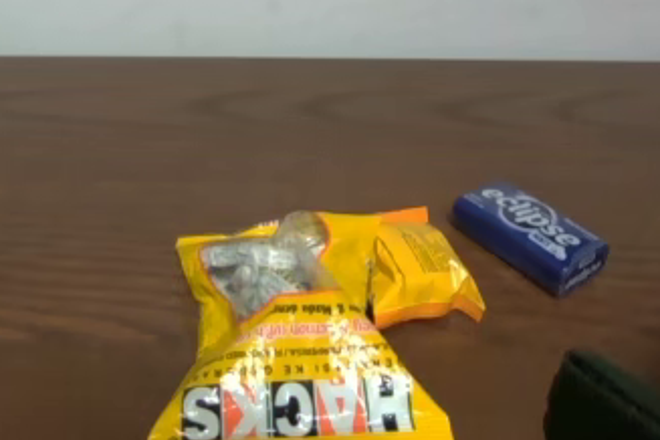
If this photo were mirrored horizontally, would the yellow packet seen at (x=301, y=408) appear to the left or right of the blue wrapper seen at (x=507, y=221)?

right

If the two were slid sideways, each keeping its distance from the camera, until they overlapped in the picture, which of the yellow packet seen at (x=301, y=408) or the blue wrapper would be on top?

the yellow packet

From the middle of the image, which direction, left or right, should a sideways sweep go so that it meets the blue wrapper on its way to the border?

right

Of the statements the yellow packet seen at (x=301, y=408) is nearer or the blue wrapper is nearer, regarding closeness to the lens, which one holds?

the yellow packet is nearer

